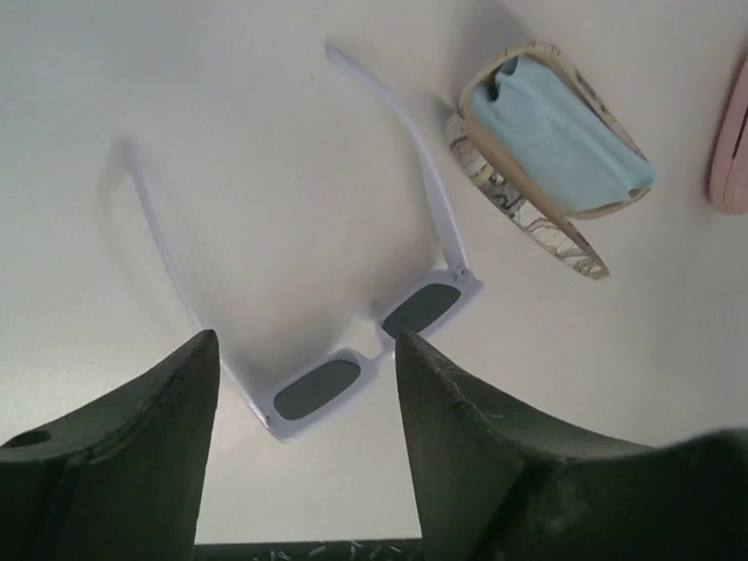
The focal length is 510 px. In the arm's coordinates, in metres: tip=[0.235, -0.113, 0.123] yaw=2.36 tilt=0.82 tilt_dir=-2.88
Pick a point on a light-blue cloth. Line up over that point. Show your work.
Light-blue cloth: at (573, 154)
Spot straight below the gripper: (199, 279)
Gap right in the image ≈ 0.233 m
Gap up in the image ≈ 0.062 m
Image right, in the arm's axes = (cos(yaw), sin(yaw)) = (cos(2.36), sin(2.36)) = (-0.710, 0.704)
Image up, in the arm's axes = (-sin(yaw), cos(yaw)) = (-0.704, -0.710)
Move = gap right × image right + gap up × image up = 0.233 × (-0.710, 0.704) + 0.062 × (-0.704, -0.710) = (-0.209, 0.120) m
New position = tip + move = (0.235, -0.113) + (-0.209, 0.120) = (0.026, 0.007) m
Length of the move = √((-0.209)² + 0.120²) = 0.241 m
Lined up before the move (within 0.02 m)? 0.241 ≥ 0.02, so no
